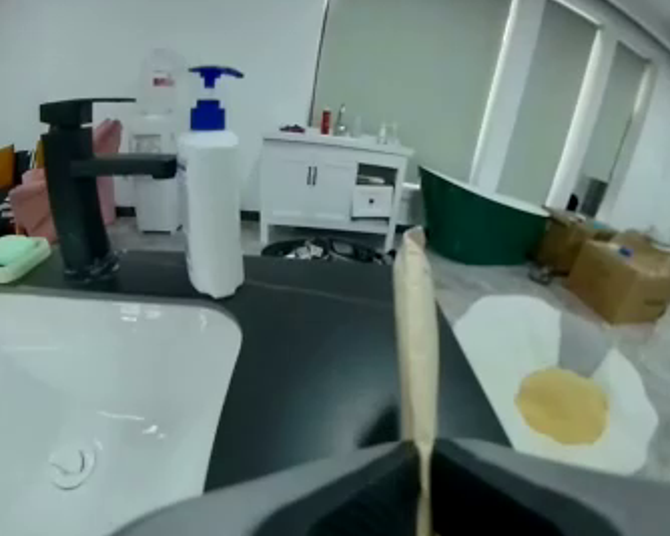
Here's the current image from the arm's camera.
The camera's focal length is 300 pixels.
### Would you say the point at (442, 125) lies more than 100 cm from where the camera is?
Yes.

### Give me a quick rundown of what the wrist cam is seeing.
The camera looks over a dark counter with a white sink, a tap and a white pump bottle, and a thin tan item stands upright at the gripper. To the right is a white bag-like shape with a yellowish round patch. Further back are a white cabinet, a bathtub, cardboard boxes and tall window-like panels.

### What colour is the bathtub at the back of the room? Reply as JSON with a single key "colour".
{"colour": "green"}

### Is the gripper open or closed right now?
Closed on a thin tan item

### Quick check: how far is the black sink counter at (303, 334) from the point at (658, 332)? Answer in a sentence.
The distance is about 356 cm.

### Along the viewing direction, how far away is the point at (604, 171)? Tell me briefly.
315 cm.

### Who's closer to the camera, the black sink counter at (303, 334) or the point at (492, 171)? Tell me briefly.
the black sink counter at (303, 334)

